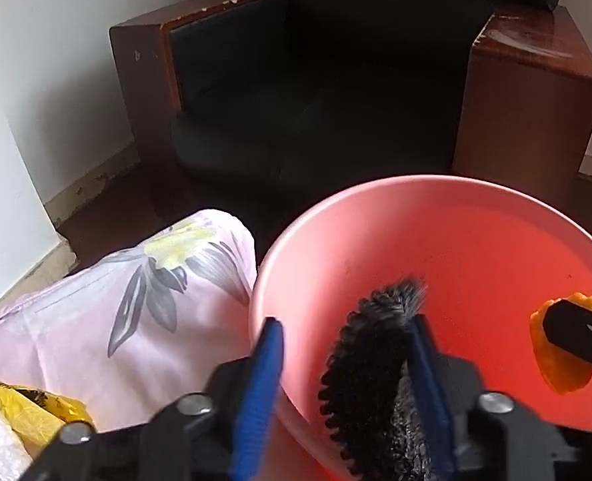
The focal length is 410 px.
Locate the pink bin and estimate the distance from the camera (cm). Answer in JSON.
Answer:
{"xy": [444, 233], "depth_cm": 29.3}

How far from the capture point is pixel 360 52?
935 millimetres

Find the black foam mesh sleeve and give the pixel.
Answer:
(384,399)

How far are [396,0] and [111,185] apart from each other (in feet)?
3.330

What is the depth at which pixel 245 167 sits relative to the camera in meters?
0.708

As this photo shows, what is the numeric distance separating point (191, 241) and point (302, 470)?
17.0 centimetres

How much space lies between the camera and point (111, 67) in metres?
1.121

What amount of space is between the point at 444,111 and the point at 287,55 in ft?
1.555

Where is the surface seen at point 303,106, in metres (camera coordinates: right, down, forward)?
(0.011, -0.257, 0.762)

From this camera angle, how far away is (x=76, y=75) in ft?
3.376

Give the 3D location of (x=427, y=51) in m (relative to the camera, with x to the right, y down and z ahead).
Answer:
(0.298, -0.441, 0.849)

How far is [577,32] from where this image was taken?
1.841 feet

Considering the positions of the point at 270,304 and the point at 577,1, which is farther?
the point at 577,1

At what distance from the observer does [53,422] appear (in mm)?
178

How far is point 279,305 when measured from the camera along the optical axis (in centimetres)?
22.8

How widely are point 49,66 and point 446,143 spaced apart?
41.75 inches

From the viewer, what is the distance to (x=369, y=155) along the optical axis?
0.629 metres

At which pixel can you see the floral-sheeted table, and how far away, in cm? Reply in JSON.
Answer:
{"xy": [97, 326], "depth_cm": 24.7}

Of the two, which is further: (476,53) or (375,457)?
(476,53)

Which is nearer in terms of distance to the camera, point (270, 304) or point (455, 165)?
point (270, 304)
